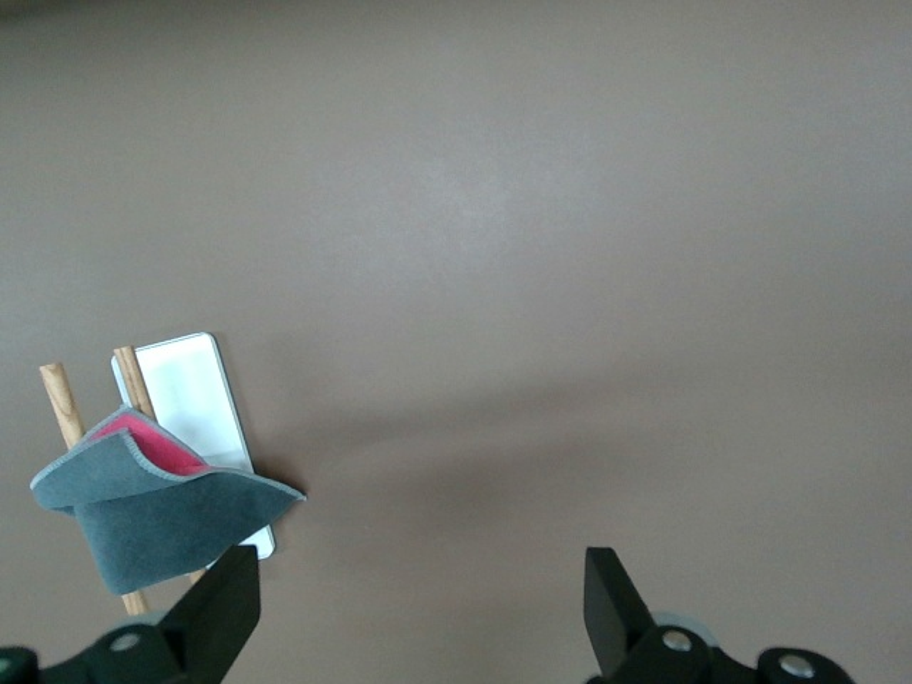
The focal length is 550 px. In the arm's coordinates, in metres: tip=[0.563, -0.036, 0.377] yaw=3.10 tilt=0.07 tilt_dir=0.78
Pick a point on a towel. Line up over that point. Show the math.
Towel: pixel (160, 513)
Spot straight below the gripper: (468, 357)
Offset right in the image ≈ -0.251 m
Offset up in the image ≈ -0.109 m
Image right, in the arm's axes = (cos(yaw), sin(yaw)) = (cos(3.10), sin(3.10)) = (-0.999, 0.042)
Image up, in the arm's axes = (-sin(yaw), cos(yaw)) = (-0.042, -0.999)
Move = offset right × image right + offset up × image up = -0.251 × (-0.999, 0.042) + (-0.109) × (-0.042, -0.999) = (0.255, 0.098) m
New position = tip + move = (0.563, -0.036) + (0.255, 0.098) = (0.818, 0.062) m
Distance to move = √(0.255² + 0.098²) = 0.273 m
Already lined up (within 0.02 m)? 0.273 ≥ 0.02, so no
